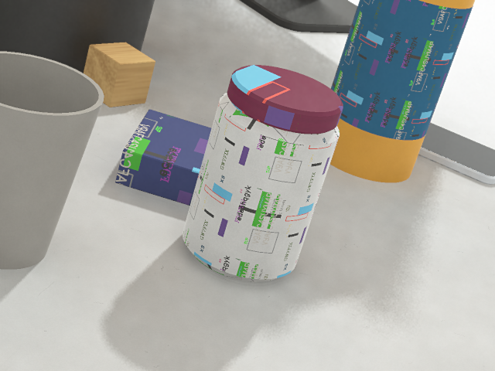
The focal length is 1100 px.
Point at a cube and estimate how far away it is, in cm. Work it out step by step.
Pixel: (120, 73)
Endpoints: (84, 67), (150, 82)
Apparent size = √((150 − 84)² + (82 − 67)²) = 68 px
Physical size ≈ 5.5 cm
Depth = focal length × physical size / apparent size = 1100 × 5.5 / 68 = 89.0 cm
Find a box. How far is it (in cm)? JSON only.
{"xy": [164, 157], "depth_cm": 77.7}
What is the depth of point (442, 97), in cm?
116.2
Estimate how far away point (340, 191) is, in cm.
87.6
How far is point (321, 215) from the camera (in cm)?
82.7
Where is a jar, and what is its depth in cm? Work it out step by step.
Pixel: (262, 172)
Endpoints: (226, 275), (294, 72)
Apparent size = √((294 − 226)² + (275 − 72)²) = 214 px
Physical size ≈ 13.7 cm
Depth = focal length × physical size / apparent size = 1100 × 13.7 / 214 = 70.4 cm
